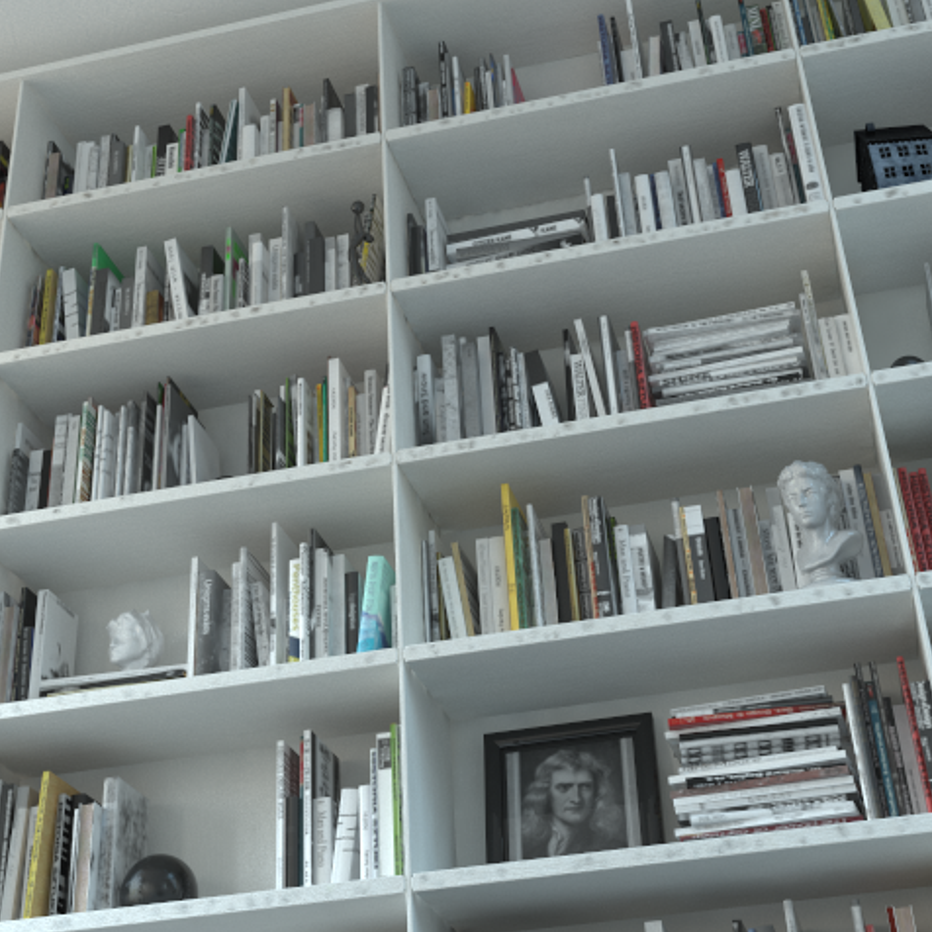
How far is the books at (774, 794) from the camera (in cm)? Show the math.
Edges: (674, 807), (854, 783)
Actual size ≈ 29.4 cm
Size in the image = sqrt((854 - 674)^2 + (807 - 783)^2) = 182 px
Focal length ≈ 1740 px
Depth = focal length * actual size / size in the image = 1740 * 29.4 / 182 = 281.1 cm
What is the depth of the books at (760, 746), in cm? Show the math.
Edges: (680, 755), (839, 739)
Actual size ≈ 26.3 cm
Size in the image = sqrt((839 - 680)^2 + (755 - 739)^2) = 160 px
Depth = focal length * actual size / size in the image = 1740 * 26.3 / 160 = 286.0 cm
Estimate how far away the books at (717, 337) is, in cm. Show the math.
Edges: (645, 346), (798, 315)
Actual size ≈ 29.6 cm
Size in the image = sqrt((798 - 645)^2 + (346 - 315)^2) = 156 px
Depth = focal length * actual size / size in the image = 1740 * 29.6 / 156 = 330.2 cm
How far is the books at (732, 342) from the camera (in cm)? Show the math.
Edges: (647, 350), (799, 332)
Actual size ≈ 28.8 cm
Size in the image = sqrt((799 - 647)^2 + (350 - 332)^2) = 153 px
Depth = focal length * actual size / size in the image = 1740 * 28.8 / 153 = 327.5 cm
